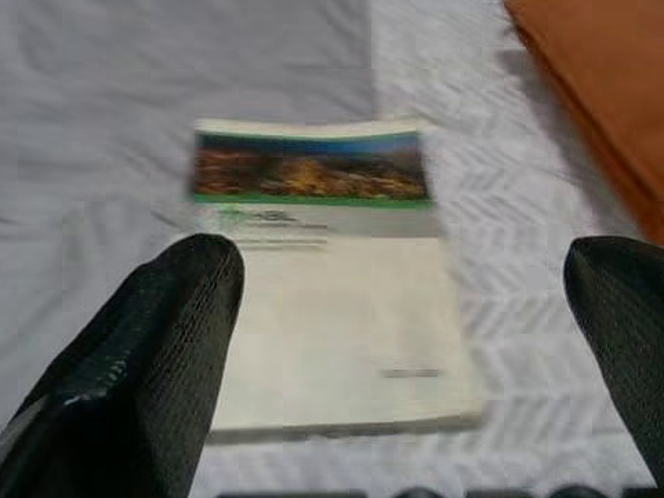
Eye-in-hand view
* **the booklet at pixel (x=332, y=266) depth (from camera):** 0.402 metres.
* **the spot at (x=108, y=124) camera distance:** 0.532 metres.
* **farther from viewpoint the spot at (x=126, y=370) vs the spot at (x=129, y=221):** The spot at (x=129, y=221).
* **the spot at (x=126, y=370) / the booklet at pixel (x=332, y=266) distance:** 0.340 metres.
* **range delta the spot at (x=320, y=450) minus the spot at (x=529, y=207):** -0.120 metres.
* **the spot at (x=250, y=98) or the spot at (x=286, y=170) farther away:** The spot at (x=250, y=98).
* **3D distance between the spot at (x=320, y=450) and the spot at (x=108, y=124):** 0.369 metres.
